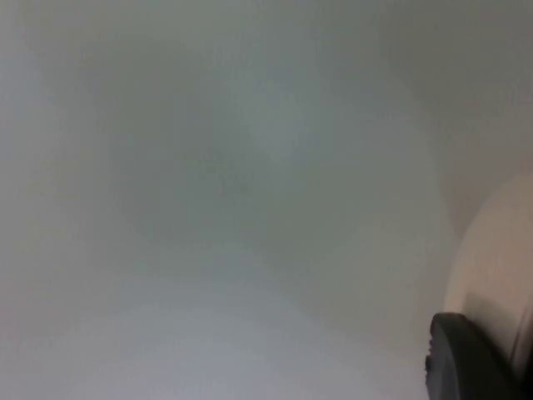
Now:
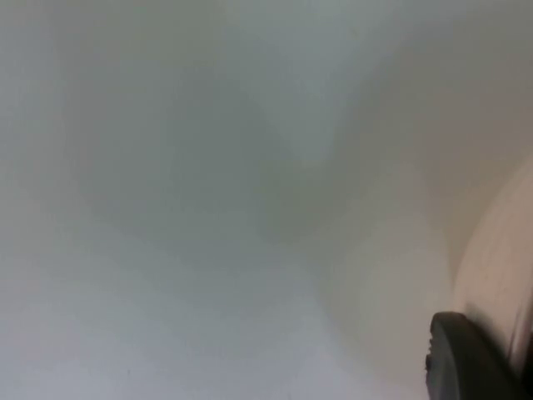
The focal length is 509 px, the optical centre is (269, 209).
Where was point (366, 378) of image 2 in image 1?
[157, 302]
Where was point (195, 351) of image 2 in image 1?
[23, 318]
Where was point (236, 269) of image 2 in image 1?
[28, 250]
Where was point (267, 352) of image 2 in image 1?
[76, 304]
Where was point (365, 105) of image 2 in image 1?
[73, 100]
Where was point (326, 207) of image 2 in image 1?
[76, 184]
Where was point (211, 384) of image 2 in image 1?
[45, 339]
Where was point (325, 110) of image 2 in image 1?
[46, 113]
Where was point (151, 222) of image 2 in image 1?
out of view
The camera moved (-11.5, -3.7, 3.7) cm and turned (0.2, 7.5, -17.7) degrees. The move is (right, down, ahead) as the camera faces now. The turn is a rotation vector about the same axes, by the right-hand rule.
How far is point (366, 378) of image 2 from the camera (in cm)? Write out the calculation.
In image 1: (157, 302)
Lens distortion: small
With the camera's turn undone = (157, 302) rotated by (-0.2, -7.5, 17.7) degrees = (61, 257)
Disparity in x = 61 − 366 = -305 px
Pixels from centre = 61 − 269 = -208 px
Depth = (focal length × move right − pixels from centre × move ahead) ÷ disparity = (509 × (-11.5) − (-208) × 3.7) ÷ (-305) = (-5853.5 − (-769.6)) ÷ (-305) = -5083.9 ÷ (-305) = 16.7 cm
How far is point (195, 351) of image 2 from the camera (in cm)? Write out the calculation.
In image 1: (23, 318)
Lens distortion: small
With the camera's turn undone = (23, 318) rotated by (-0.2, -7.5, 17.7) degrees = (-89, 231)
Disparity in x = -89 − 195 = -284 px
Pixels from centre = -89 − 269 = -358 px
Depth = (focal length × move right − pixels from centre × move ahead) ÷ disparity = (509 × (-11.5) − (-358) × 3.7) ÷ (-284) = (-5853.5 − (-1324.6)) ÷ (-284) = -4528.9 ÷ (-284) = 15.9 cm
